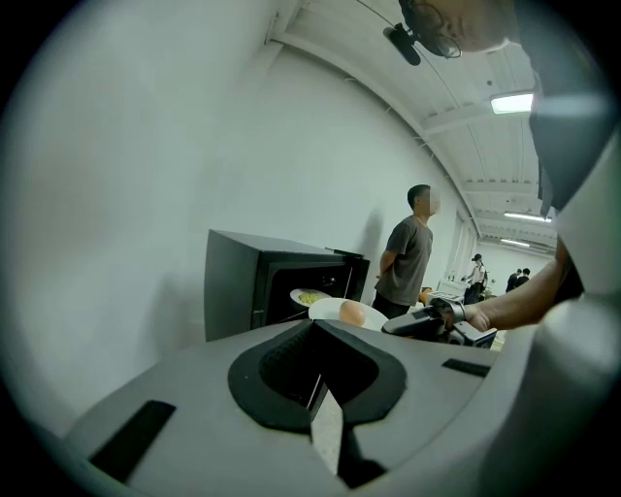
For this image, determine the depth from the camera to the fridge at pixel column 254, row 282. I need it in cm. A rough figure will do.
about 24 cm
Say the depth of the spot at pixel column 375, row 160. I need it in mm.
about 1264 mm
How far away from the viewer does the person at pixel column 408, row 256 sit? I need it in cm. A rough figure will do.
about 96 cm
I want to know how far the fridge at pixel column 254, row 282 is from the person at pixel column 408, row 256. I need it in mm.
about 1068 mm
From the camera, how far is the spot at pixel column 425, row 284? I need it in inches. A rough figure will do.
about 82 in
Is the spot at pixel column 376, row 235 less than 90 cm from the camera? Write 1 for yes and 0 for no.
0
